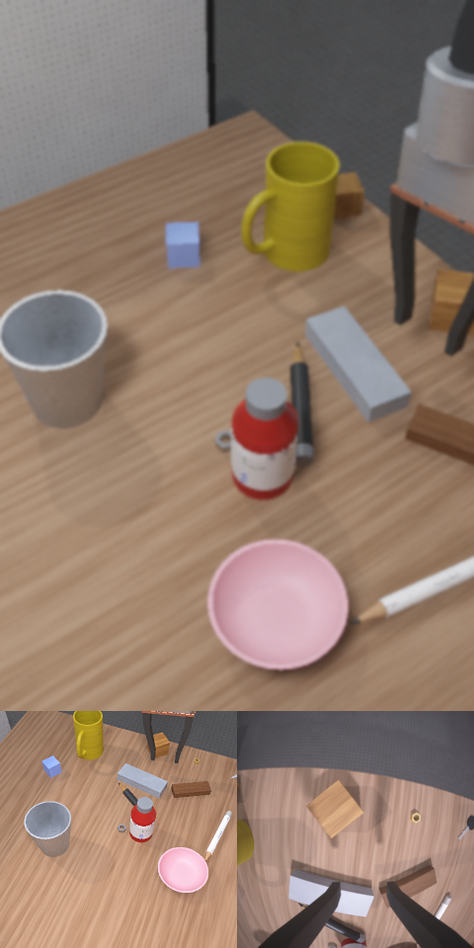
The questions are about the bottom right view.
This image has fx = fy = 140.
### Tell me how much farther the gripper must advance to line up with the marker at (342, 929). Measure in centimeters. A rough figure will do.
around 5 centimeters

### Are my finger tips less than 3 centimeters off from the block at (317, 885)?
nope

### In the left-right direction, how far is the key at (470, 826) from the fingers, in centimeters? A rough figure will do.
19 centimeters to the right

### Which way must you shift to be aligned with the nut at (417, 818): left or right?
right

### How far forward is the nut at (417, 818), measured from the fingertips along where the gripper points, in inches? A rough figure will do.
around 2 inches

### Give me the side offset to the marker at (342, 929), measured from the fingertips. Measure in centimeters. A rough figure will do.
3 centimeters to the left

